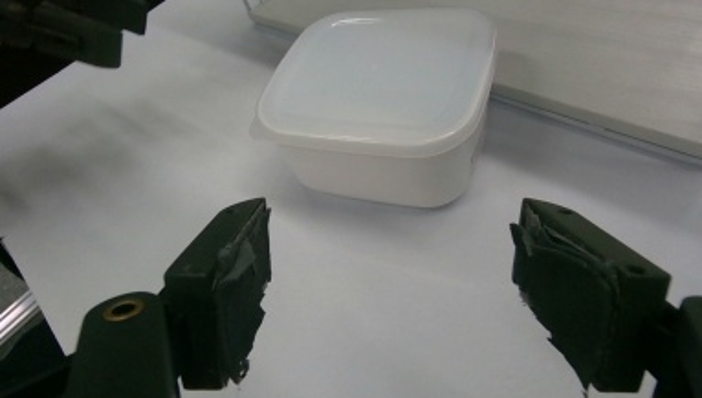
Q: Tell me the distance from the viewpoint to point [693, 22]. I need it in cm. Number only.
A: 24.9
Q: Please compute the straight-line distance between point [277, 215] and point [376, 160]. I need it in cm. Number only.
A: 8.9
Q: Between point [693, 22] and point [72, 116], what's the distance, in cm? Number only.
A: 51.1
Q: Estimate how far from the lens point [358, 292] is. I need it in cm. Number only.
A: 21.6
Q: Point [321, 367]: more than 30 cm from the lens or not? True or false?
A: False
